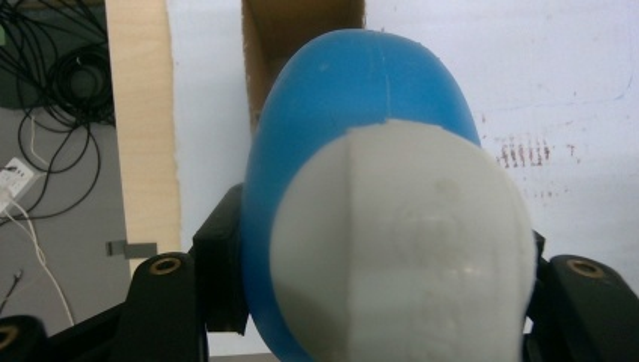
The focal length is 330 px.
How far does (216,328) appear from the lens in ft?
0.255

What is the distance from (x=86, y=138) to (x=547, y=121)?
1.260 metres

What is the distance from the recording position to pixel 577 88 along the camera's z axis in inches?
16.87

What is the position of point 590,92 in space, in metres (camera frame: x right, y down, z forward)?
(0.357, -0.117, 0.429)

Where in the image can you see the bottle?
[362, 113]

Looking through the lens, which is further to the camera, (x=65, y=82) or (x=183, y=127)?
(x=65, y=82)

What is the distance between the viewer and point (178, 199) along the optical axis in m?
0.446

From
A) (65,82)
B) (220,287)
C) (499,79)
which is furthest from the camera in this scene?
(65,82)

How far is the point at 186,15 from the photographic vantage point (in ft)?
1.424

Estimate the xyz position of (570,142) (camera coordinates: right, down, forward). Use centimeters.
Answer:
(33.1, -5.1, 42.9)

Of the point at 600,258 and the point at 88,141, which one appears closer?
the point at 600,258

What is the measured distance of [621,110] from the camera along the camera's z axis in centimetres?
43.1

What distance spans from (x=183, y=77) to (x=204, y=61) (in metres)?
0.036

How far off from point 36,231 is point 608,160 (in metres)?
1.506

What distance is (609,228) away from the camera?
43.2 centimetres

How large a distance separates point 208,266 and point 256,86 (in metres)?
0.251

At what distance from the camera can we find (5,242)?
1095 millimetres

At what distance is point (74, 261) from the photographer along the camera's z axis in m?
1.099
